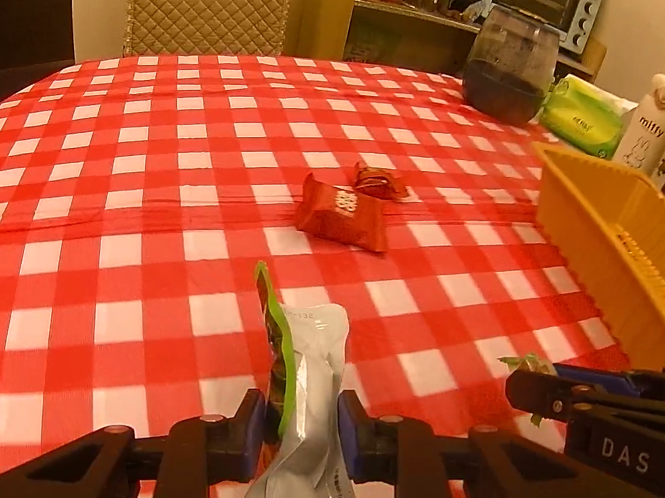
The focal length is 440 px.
If the red snack packet at 342,215 and the white bottle at 653,125 traded places, would the red snack packet at 342,215 then be on the right or left of the white bottle at 653,125 in the photo? Answer in JSON.
=> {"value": "right"}
If this photo were rotated 180 degrees, would the white bottle at 653,125 end up right of centre? Answer in JSON.
=> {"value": "no"}
Pulled directly away from the camera, would the white bottle at 653,125 lead the way ahead of the red snack packet at 342,215? Answer in JSON.
=> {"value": "yes"}
If the robot collected items in top-down order as shown in the photo, which of the white bottle at 653,125 or the red snack packet at 342,215 would be collected earlier? Answer in JSON.
=> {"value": "the white bottle"}
